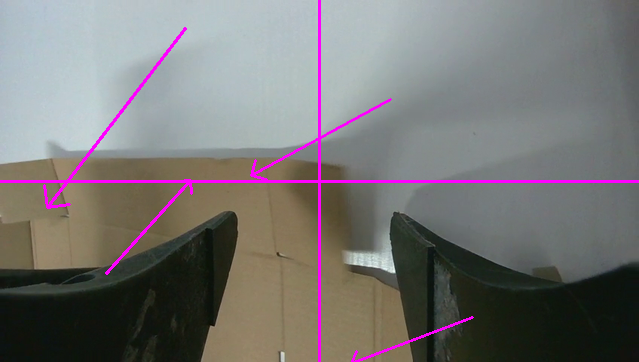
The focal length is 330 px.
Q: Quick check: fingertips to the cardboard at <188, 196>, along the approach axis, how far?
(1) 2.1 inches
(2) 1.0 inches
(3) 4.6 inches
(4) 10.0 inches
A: 1
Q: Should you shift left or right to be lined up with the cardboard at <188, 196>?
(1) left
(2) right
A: 1
